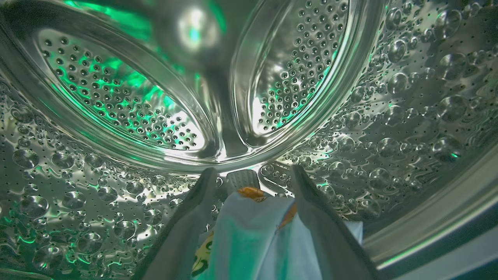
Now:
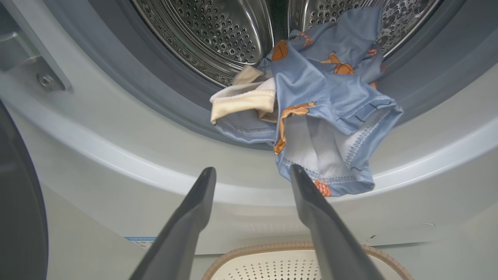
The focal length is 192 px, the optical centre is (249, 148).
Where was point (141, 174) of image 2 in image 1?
out of view
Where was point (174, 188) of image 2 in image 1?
out of view
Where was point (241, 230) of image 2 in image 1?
out of view
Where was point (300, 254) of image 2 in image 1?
out of view
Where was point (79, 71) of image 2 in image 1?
out of view
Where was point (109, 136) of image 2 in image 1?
out of view
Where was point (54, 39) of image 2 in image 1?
out of view
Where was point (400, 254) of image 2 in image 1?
out of view
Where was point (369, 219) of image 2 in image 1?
out of view
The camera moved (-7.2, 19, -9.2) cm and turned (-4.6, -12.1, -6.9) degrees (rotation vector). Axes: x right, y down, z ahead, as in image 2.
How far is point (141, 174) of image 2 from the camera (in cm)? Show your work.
Same point in image 1: out of view, so can't triangulate
Depth by eye ≈ 18.6 cm
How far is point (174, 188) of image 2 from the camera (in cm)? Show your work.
Same point in image 1: out of view, so can't triangulate
Depth by eye ≈ 19.4 cm
